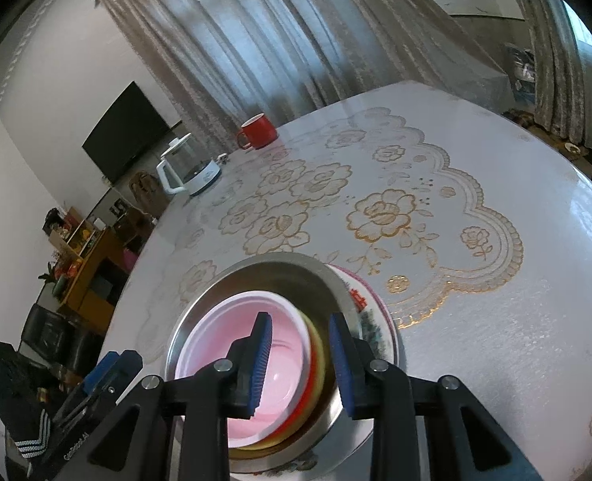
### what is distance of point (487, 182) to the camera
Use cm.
Maybe 23.3 cm.

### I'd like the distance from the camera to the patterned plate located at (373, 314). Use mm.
The depth is 164 mm.

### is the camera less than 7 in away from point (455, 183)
No

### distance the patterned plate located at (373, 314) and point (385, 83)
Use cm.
They're about 178.5 cm apart.

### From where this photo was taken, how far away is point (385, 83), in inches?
Roughly 54.2 in from the viewpoint.

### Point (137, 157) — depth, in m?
Its depth is about 1.901 m.

